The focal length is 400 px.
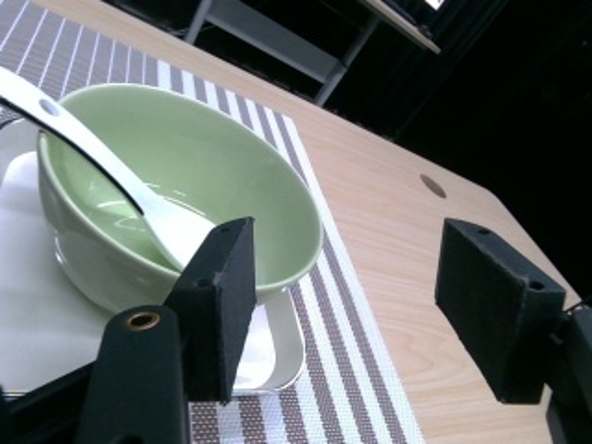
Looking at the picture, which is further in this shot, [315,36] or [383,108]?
[383,108]

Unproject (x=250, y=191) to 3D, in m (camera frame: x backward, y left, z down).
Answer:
(-0.230, 0.025, -0.017)

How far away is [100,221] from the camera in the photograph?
211mm

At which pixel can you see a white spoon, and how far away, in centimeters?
[87, 147], 15.3 centimeters

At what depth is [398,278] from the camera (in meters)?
0.34

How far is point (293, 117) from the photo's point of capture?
1.522 ft

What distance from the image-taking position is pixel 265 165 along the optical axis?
0.23m

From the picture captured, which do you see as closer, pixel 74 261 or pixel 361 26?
pixel 74 261

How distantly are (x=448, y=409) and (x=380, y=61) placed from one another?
2496 millimetres

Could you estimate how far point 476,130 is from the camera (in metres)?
1.63

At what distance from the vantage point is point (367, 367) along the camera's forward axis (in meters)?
0.25

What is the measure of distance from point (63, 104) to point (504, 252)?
16.2 cm

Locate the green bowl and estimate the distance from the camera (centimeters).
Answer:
[198, 174], 23.0 centimeters

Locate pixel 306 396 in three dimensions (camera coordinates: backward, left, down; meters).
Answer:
(-0.209, -0.006, 0.091)

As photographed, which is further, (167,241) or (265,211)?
(265,211)

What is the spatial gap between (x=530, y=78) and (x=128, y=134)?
170.5 cm

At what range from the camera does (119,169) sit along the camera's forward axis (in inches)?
6.56

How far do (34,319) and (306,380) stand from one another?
13.0cm

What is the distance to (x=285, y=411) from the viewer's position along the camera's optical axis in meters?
0.20
